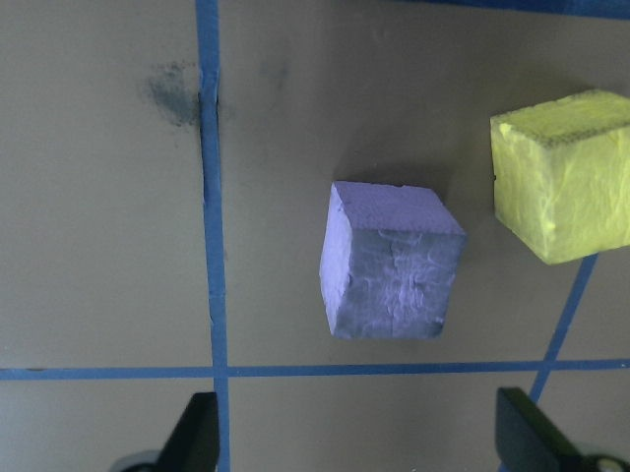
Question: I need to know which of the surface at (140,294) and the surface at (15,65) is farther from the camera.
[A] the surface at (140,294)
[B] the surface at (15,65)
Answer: [A]

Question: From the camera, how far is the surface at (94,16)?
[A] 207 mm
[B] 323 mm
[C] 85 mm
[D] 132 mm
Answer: [A]

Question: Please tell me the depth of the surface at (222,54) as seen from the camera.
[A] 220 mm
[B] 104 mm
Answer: [A]

